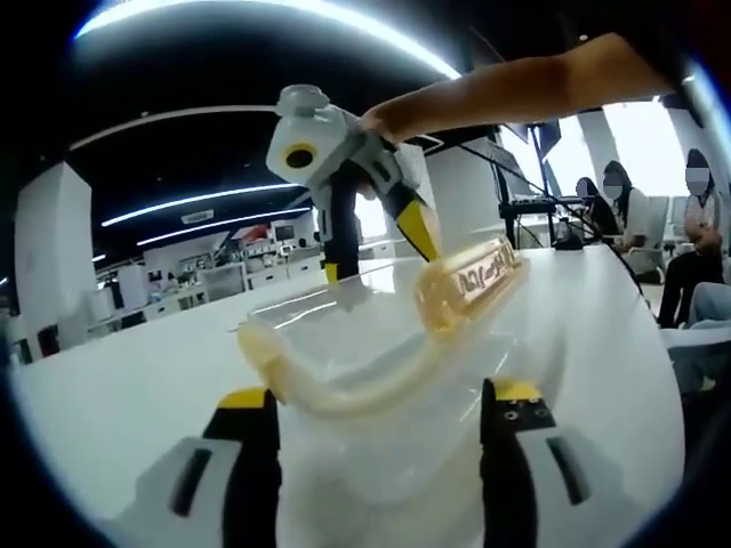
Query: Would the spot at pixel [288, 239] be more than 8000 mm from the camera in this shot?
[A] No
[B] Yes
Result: A
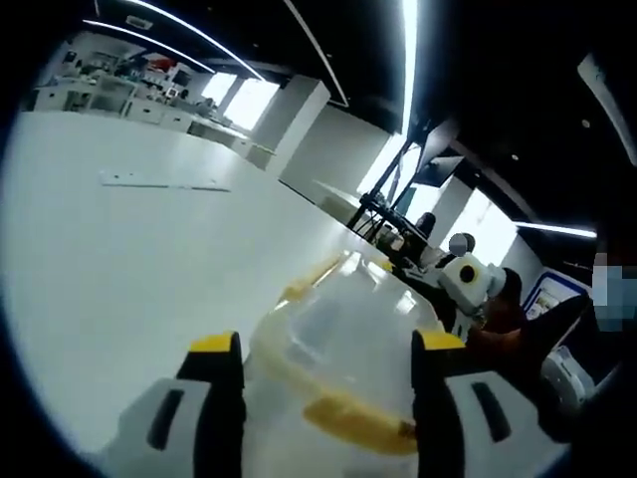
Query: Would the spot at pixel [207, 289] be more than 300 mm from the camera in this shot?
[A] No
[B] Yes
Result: A
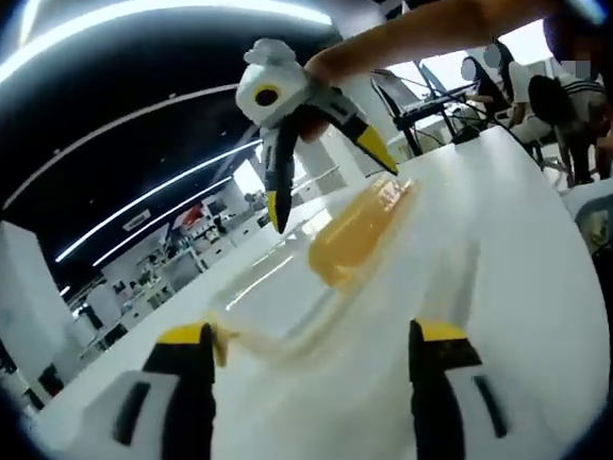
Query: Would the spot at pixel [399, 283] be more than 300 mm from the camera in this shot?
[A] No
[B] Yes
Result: A
